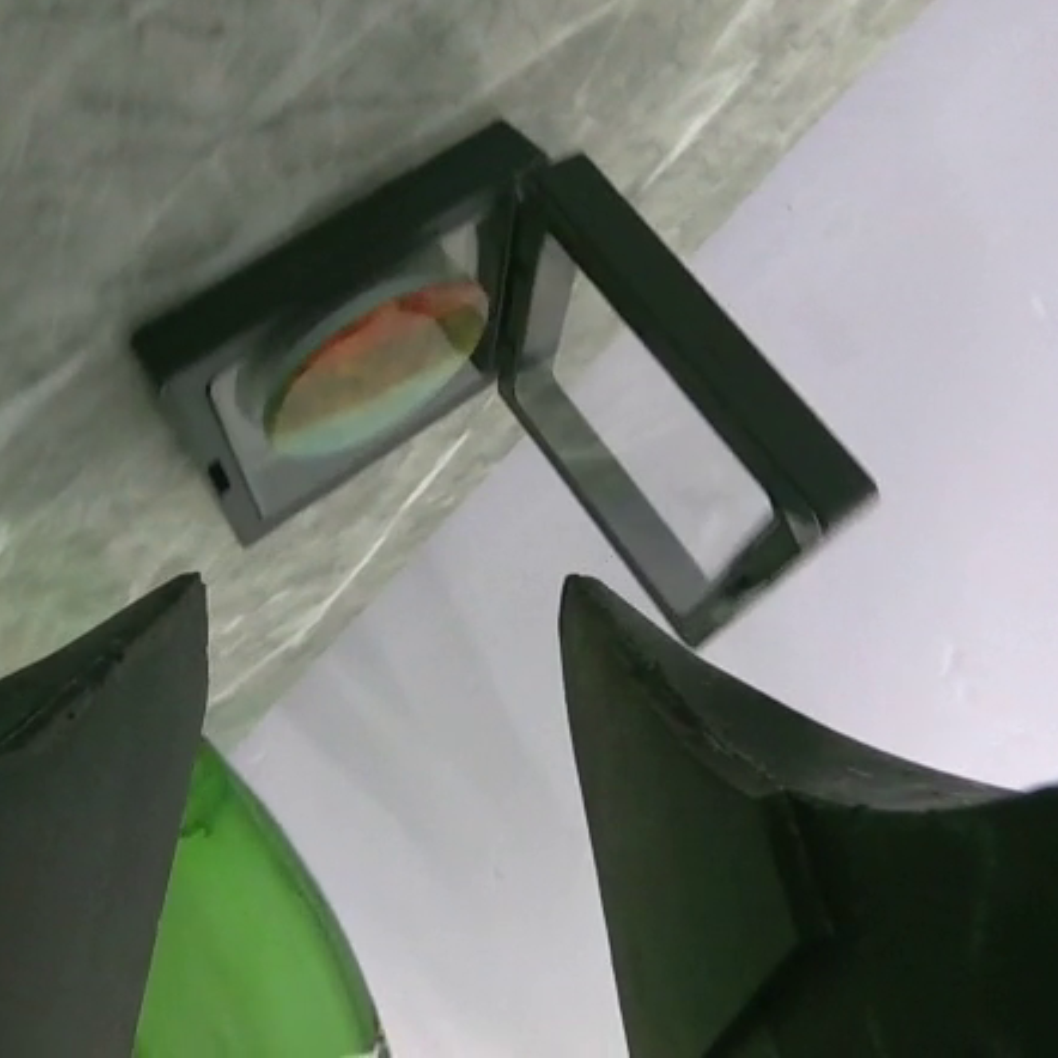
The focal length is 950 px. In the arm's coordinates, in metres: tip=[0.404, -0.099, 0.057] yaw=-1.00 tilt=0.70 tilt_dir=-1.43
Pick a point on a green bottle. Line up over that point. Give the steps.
Green bottle: pixel (257, 975)
Where the gripper would land: (274, 454)
Error right in the image ≈ -0.068 m
Error up in the image ≈ -0.136 m
Image right, in the arm's axes = (cos(yaw), sin(yaw)) = (cos(-1.00), sin(-1.00)) = (0.540, -0.841)
Image up, in the arm's axes = (-sin(yaw), cos(yaw)) = (0.841, 0.540)
Move = error right * image right + error up * image up = -0.068 * (0.540, -0.841) + (-0.136) * (0.841, 0.540) = (-0.151, -0.016) m
Goal = tip + move = (0.404, -0.099) + (-0.151, -0.016) = (0.253, -0.115) m
Distance to move = sqrt((-0.151)^2 + (-0.016)^2) = 0.152 m
Lined up before the move (within 0.02 m)? 0.152 >= 0.02, so no
